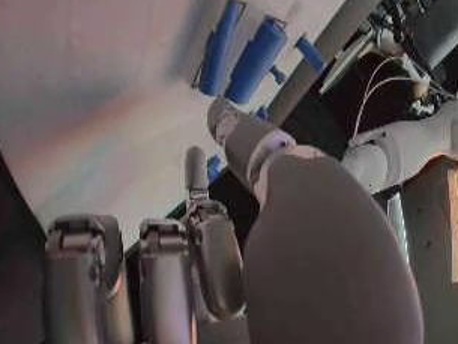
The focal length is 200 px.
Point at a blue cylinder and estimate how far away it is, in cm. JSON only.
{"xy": [260, 53], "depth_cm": 13.2}
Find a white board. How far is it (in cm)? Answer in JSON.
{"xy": [83, 71], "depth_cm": 6.6}
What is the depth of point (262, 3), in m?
0.131
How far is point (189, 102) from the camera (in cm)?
16.3
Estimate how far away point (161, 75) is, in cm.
11.3
